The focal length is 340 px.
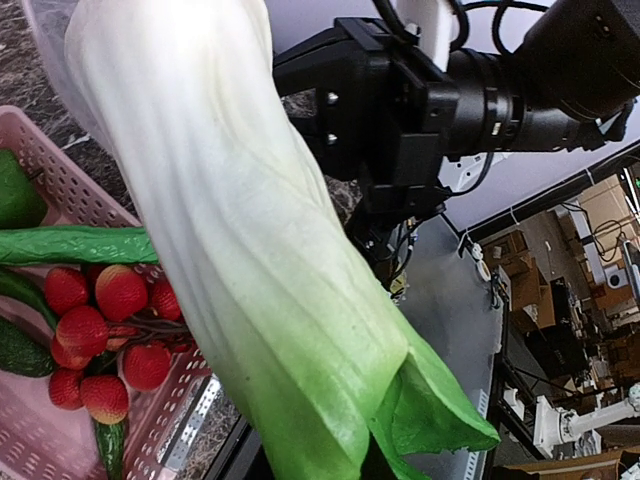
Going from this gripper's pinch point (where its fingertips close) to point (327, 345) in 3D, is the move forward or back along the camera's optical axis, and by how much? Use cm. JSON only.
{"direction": "back", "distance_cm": 3.5}

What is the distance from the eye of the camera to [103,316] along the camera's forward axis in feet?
0.68

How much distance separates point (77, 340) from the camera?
184 millimetres

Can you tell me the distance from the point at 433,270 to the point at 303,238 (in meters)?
0.64

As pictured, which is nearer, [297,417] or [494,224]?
[297,417]

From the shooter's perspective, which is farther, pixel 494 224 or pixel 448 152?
pixel 494 224

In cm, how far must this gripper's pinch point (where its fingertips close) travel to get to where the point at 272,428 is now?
4.1

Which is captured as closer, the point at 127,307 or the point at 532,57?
the point at 532,57

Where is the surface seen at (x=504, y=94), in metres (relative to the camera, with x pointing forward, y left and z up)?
(0.136, -0.092, 0.070)

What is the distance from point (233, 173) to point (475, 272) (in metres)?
0.84

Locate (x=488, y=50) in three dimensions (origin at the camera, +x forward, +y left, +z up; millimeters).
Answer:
(517, -333, 358)

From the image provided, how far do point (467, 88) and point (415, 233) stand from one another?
0.51m

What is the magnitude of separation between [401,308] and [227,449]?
35.4cm

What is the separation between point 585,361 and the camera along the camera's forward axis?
8.759 feet

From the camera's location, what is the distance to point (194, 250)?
0.06m

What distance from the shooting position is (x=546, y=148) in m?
0.16

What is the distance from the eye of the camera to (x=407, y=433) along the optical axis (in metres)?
0.08

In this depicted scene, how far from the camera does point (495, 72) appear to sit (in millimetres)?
136

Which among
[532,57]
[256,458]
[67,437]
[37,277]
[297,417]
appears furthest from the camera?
[256,458]

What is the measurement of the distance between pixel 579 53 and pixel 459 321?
2.087 ft

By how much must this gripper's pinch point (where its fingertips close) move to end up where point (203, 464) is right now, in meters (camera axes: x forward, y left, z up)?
(0.178, 0.106, -0.161)

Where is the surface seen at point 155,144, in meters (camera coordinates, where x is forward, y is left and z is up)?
(0.061, 0.031, 0.019)

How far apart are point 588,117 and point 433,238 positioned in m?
0.60

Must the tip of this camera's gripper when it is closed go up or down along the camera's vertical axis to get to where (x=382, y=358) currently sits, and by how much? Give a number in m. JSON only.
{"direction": "up", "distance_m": 0.031}

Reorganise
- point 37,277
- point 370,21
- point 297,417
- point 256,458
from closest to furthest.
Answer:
point 297,417
point 370,21
point 37,277
point 256,458

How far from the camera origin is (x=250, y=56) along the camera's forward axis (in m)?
0.07

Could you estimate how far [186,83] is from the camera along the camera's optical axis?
0.200 ft
